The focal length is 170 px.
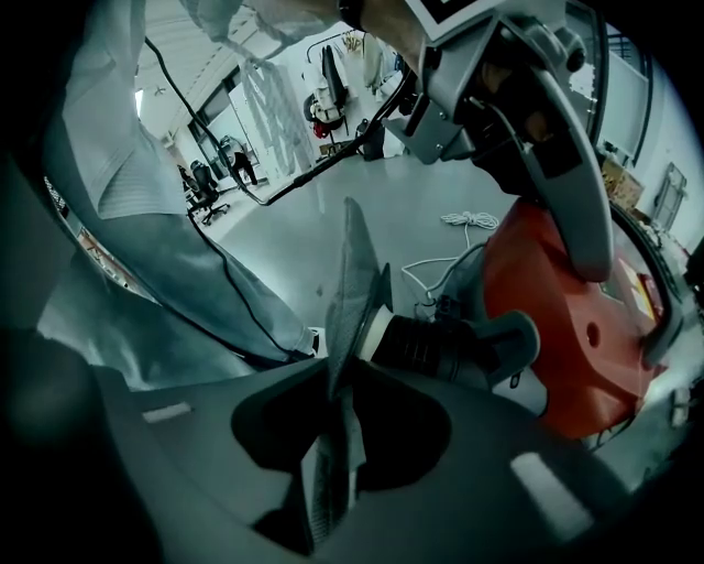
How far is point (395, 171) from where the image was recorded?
4.339 feet

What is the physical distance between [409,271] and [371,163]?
5.150ft

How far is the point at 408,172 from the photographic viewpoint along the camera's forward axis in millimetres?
1261

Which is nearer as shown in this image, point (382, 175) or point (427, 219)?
point (427, 219)

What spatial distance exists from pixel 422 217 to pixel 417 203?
163 mm

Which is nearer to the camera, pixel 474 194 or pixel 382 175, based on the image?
pixel 474 194

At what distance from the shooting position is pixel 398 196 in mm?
1016

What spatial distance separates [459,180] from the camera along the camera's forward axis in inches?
40.97

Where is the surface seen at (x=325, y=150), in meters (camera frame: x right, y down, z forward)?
(-0.399, -2.039, 2.211)

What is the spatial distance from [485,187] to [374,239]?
3.256ft

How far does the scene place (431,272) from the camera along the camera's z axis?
0.602 meters

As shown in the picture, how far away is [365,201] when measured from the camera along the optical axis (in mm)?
1067

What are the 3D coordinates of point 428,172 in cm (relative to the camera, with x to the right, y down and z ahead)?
(66.9, -92.3, 120.3)

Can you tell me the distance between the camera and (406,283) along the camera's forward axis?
0.604 m

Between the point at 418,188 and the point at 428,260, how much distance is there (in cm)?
71.0

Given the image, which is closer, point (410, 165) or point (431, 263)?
point (431, 263)

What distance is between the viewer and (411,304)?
0.545 m
